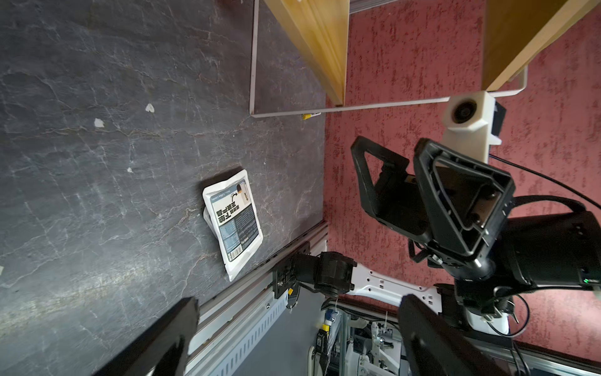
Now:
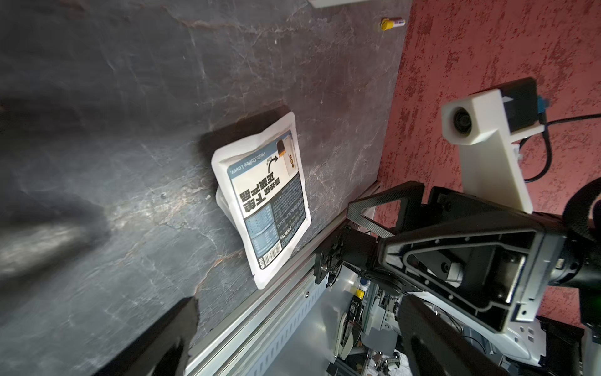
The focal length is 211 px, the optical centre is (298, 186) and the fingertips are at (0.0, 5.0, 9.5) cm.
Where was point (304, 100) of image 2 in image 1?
[252, 163]
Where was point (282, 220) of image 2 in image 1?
[241, 231]
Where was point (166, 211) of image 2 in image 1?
[178, 219]
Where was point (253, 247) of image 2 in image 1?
[224, 245]
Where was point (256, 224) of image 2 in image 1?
[225, 230]
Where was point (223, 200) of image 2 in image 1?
[207, 215]
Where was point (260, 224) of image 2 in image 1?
[228, 231]
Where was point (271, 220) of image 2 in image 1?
[235, 229]
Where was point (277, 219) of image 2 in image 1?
[238, 230]
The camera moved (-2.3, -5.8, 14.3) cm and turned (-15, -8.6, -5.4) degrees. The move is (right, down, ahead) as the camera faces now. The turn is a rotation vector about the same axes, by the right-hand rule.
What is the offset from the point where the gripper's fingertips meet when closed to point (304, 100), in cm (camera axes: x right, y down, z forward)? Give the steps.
Match in image 1: (252, 163)
Lens distortion: small
Without the rotation = (252, 163) rotated by (15, 8.6, 5.4) degrees = (288, 102)
Shift in x = 288 - 304 = -16 px
Pixels from centre = 288 - 298 = -10 px
Depth = (focal length × move right - pixels from centre × move ahead) / shift = (211 × (-2.3) - (-10) × 14.3) / (-16) = (-485.3 - (-143)) / (-16) = -342.3 / (-16) = 21.4 cm
Right of the camera ≈ 0.6 cm
Down from the camera ≈ -8.2 cm
From the fingertips = (right, down, depth) - fingertips = (0.6, -8.2, 21.4) - (0.0, 5.0, 9.5) = (0.6, -13.2, 11.9) cm
If I closed now, would that point be between the fingertips? no
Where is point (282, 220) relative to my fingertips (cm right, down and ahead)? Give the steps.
Match in image 1: (241, 231)
Lens distortion: small
Without the rotation = (241, 231) rotated by (15, 8.6, 5.4) degrees = (273, 171)
Shift in y = 171 - 220 = -49 px
Pixels from centre = 171 - 186 = -15 px
Depth = (focal length × move down - pixels from centre × move ahead) / shift = (211 × (-5.8) - (-15) × 14.3) / (-49) = (-1223.8 - (-214.5)) / (-49) = -1009.3 / (-49) = 20.6 cm
Right of the camera ≈ -1.6 cm
Down from the camera ≈ 3.1 cm
From the fingertips = (right, down, depth) - fingertips = (-1.6, 3.1, 20.6) - (0.0, 5.0, 9.5) = (-1.6, -1.9, 11.1) cm
If I closed now, would that point be between the fingertips? no
